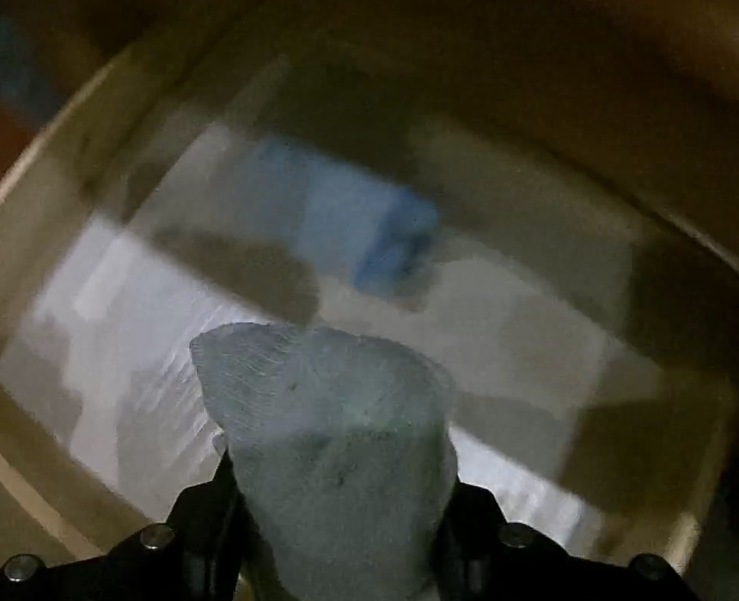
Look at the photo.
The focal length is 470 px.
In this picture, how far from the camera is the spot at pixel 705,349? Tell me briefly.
Depth: 204 mm.

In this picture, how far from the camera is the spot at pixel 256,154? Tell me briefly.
Depth: 304 mm.

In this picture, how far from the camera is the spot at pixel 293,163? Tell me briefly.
Depth: 302 mm.

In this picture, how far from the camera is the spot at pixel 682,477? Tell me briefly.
Depth: 169 mm.

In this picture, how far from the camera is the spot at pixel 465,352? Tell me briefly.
Depth: 264 mm.

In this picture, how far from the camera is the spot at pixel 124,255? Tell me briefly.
Depth: 274 mm.

